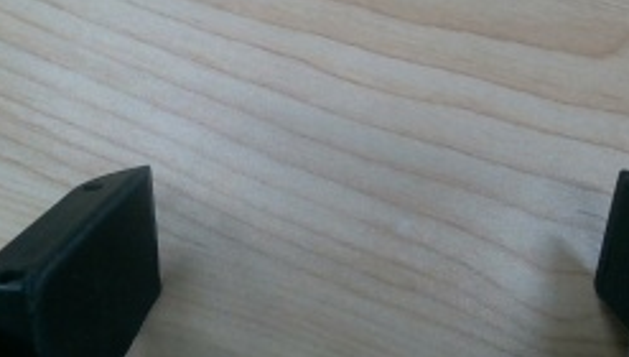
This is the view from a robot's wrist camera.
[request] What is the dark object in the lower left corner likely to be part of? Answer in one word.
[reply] Gripper
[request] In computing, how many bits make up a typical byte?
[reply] Eight bits
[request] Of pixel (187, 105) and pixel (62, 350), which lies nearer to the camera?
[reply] pixel (62, 350)
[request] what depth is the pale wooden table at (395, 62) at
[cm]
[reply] 14.6
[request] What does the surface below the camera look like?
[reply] It is a pale surface with wavy wood grain running across it.
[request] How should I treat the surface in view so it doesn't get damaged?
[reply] Keep it dry and avoid dragging hard or sharp things across the wood.
